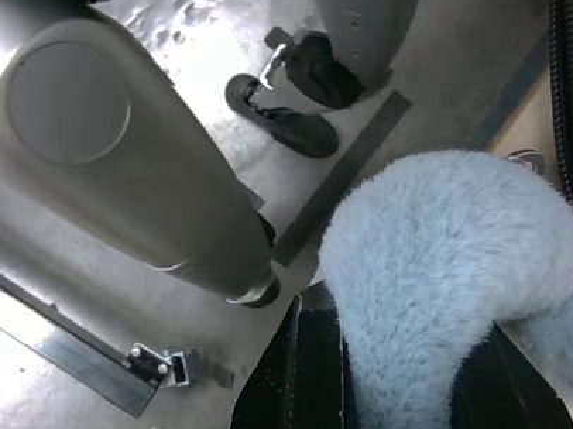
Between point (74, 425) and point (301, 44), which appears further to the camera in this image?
point (74, 425)

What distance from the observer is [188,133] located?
31.3cm

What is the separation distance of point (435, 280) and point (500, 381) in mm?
15

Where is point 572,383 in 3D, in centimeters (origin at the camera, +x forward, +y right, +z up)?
(8.0, 4.2, -2.5)

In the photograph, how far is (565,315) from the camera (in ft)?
0.268

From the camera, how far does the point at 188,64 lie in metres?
0.867

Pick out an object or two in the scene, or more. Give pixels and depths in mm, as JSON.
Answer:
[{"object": "fuzzy blue-grey charm", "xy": [442, 256], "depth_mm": 73}]

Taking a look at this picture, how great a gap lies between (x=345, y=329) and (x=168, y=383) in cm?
76.5

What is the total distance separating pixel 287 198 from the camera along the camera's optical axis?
0.873 m

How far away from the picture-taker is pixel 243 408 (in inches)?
2.60

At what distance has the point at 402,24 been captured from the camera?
19.30 inches

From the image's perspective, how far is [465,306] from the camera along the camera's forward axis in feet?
0.232

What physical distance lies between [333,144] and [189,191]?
1.828 feet

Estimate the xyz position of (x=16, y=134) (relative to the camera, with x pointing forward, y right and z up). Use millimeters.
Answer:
(237, -110, 33)

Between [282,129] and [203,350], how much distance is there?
1.144ft

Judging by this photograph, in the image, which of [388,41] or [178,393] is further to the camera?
[178,393]

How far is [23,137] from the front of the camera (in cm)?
23.9

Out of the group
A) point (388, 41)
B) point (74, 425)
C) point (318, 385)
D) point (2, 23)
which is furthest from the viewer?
point (74, 425)
